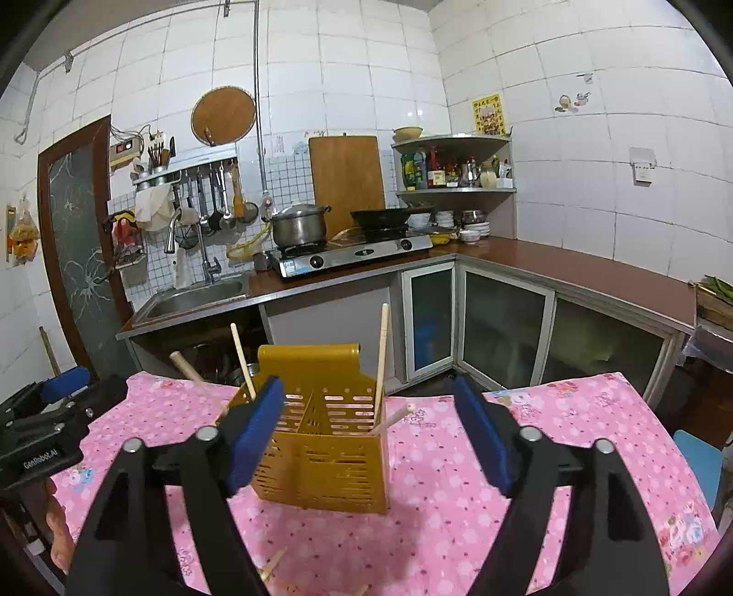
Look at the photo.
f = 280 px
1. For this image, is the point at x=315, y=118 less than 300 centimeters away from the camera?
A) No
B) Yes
B
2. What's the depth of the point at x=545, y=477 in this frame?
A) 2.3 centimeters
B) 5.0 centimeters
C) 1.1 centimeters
B
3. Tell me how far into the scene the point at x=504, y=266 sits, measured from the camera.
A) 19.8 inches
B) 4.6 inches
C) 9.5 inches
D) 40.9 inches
D
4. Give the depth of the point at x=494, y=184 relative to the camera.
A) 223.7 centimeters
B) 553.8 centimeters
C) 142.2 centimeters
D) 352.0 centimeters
C
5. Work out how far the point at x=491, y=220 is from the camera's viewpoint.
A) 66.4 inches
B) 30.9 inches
A
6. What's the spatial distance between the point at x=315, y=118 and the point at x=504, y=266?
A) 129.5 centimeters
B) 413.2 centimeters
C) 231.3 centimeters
A
